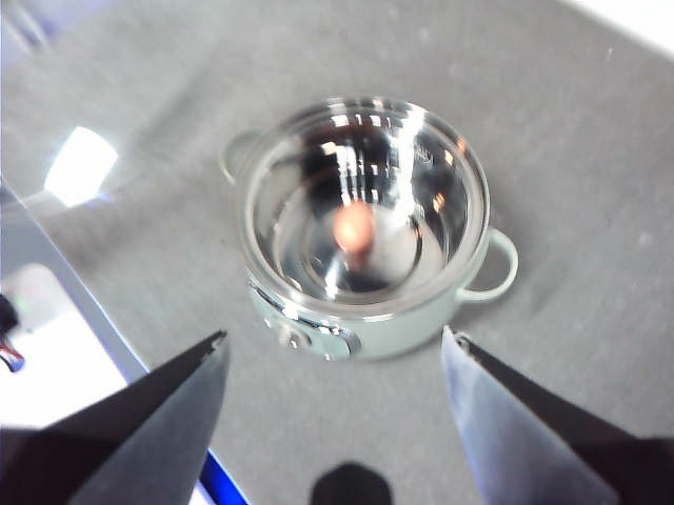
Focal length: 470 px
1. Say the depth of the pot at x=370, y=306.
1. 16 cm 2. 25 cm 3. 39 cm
3
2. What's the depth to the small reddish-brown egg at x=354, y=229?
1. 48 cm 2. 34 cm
1
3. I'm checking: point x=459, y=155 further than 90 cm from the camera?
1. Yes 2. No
2
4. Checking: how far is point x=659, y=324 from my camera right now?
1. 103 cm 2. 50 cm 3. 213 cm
2
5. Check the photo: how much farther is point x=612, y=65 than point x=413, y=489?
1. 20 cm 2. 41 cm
1
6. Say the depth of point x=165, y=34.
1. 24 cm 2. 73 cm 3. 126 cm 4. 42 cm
2
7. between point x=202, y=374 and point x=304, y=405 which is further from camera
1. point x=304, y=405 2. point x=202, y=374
1
